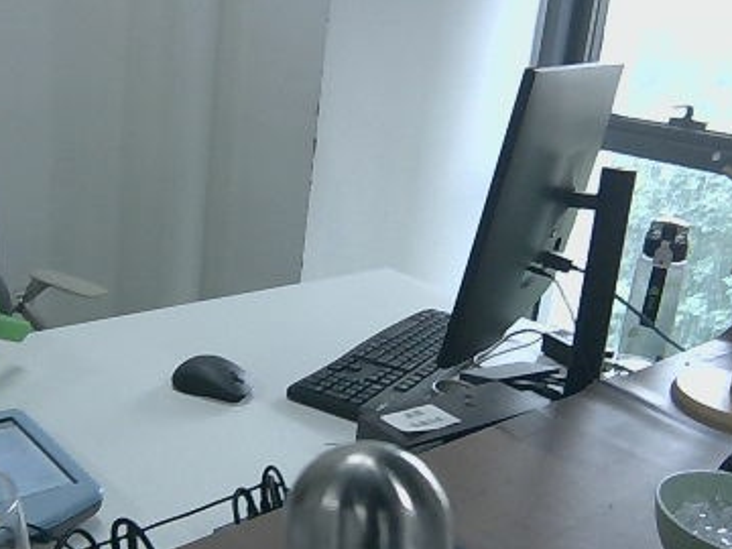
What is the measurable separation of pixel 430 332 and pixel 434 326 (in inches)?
1.30

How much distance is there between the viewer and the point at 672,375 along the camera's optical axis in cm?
117.3

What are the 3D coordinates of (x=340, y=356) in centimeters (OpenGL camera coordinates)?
(-3.8, -12.2, -139.3)

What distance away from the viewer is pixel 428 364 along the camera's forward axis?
4.420 ft

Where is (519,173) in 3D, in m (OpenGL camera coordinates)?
(0.156, 0.103, -0.982)

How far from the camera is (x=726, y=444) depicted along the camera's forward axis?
996 millimetres

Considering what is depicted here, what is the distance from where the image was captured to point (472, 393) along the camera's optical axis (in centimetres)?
114.4

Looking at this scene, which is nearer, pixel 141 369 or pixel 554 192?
pixel 554 192

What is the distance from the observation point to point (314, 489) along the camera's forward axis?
124 mm

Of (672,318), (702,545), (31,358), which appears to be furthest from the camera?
(672,318)

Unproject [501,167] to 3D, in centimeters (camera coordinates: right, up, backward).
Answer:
(13.2, 10.5, -94.2)

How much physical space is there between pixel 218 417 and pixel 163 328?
0.315m

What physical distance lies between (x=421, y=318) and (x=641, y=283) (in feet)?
1.141

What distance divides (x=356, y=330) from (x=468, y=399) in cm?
40.7

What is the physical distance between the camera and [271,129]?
8.154ft

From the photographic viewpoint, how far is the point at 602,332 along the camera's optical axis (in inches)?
46.87

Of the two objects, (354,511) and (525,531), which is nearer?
(354,511)

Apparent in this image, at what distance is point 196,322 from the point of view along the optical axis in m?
1.469

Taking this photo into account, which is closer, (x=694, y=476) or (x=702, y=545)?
(x=702, y=545)

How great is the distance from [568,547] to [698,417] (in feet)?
1.194

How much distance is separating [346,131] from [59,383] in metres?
1.438

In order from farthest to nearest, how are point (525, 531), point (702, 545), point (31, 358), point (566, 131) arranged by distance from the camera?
point (31, 358) → point (566, 131) → point (525, 531) → point (702, 545)

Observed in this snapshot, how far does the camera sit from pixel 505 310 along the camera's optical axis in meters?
1.137
